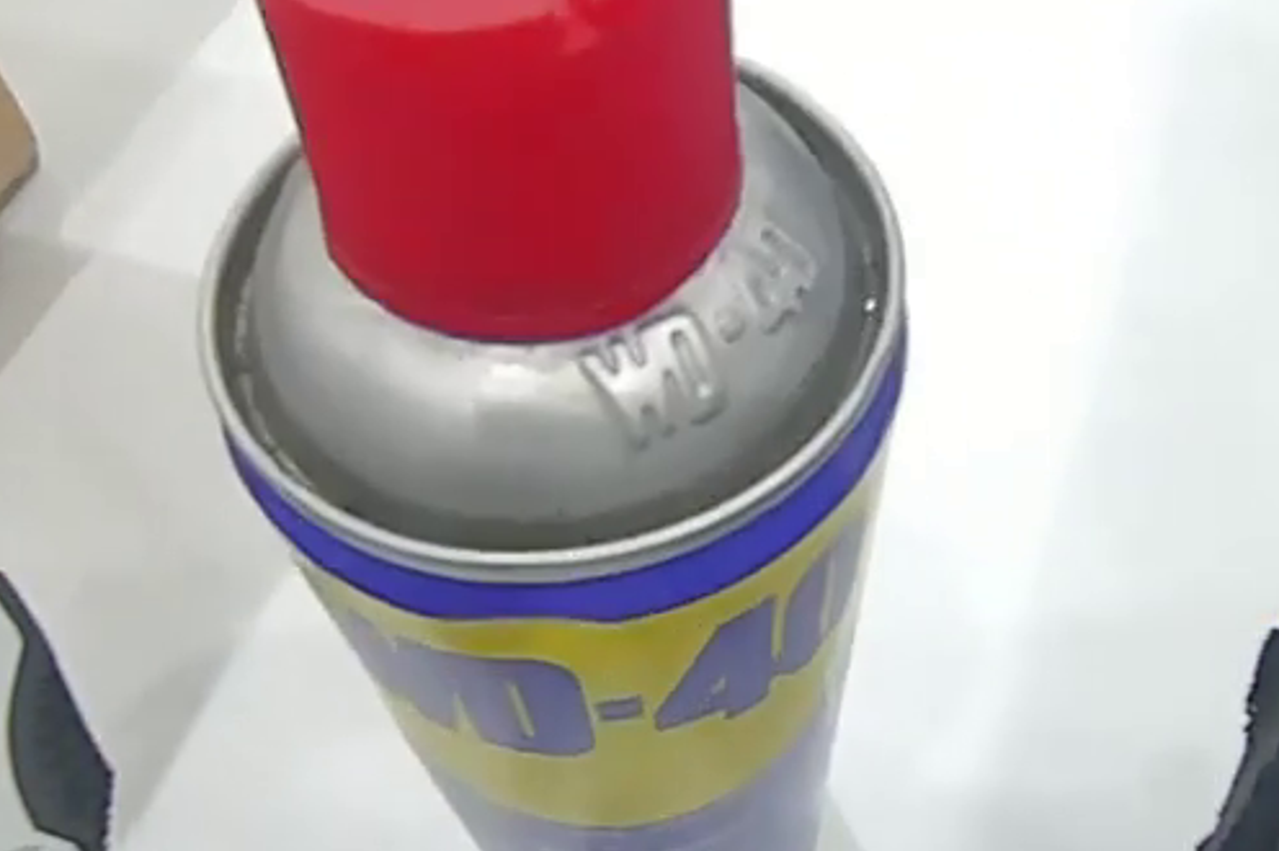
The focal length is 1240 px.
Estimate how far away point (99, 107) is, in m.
0.369
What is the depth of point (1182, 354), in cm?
29.2
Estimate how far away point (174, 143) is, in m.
0.358
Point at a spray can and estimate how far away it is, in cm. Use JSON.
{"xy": [553, 326], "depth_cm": 9.3}
